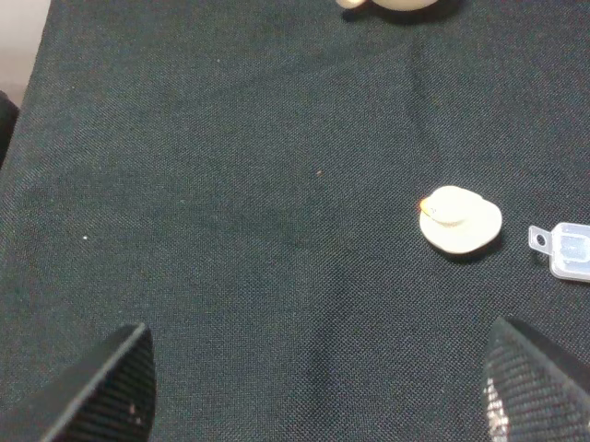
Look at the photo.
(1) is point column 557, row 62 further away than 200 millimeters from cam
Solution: yes
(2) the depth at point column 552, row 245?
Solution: 358 millimeters from the camera.
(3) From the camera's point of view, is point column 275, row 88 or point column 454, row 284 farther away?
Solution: Point column 275, row 88 is deeper.
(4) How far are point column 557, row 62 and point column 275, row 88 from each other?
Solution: Just about 224 millimeters.
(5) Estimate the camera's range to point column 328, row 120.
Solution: 427 millimeters, roughly.
